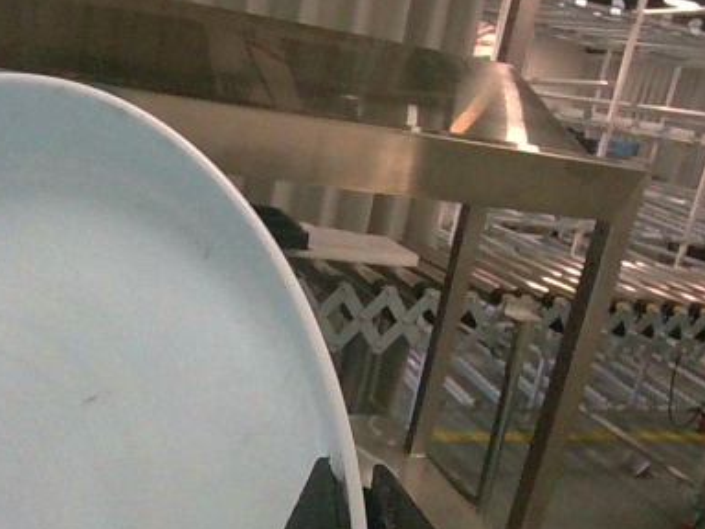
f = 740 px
I'm trying to tell which is farther from the camera, point (120, 340) or point (322, 454).

point (120, 340)

is point (191, 469) closer than 200 mm to the camera

yes

What's the depth to point (114, 300)? Report lengths in millimetres.

126 mm

What's the camera depth reading for point (265, 472)? Report lengths in millimetres.

103 mm

What's the depth to point (155, 447)? Report lengths in millimetres.

117 mm

depth from camera for point (94, 522)
Report lengths in millimetres.

116 mm

